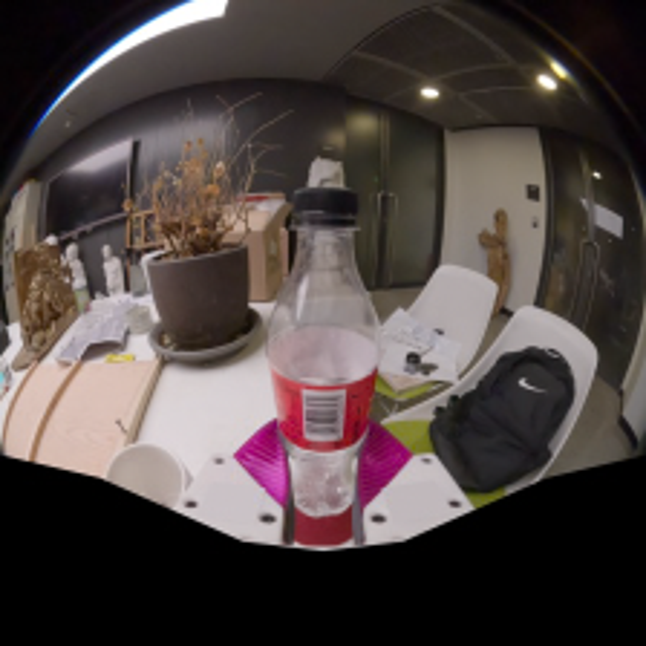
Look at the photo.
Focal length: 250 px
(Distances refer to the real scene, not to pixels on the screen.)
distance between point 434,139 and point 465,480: 13.3ft
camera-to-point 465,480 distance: 1.4ft
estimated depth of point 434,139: 9.0ft
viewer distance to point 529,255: 7.1ft
